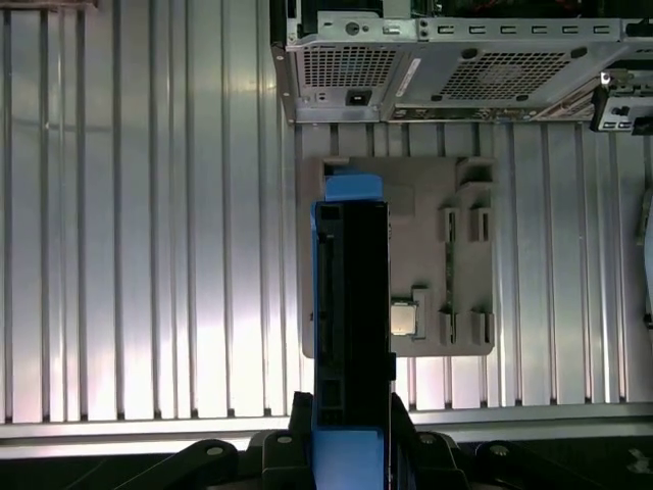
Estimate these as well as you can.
How far away from the viewer does the point at (151,99) sit?
Answer: 44.0cm
How far into the scene is the point at (336,333), counting from the camera?
Answer: 12.6cm
distance from the point at (98,154) to the point at (76,410)?
Answer: 28.0cm
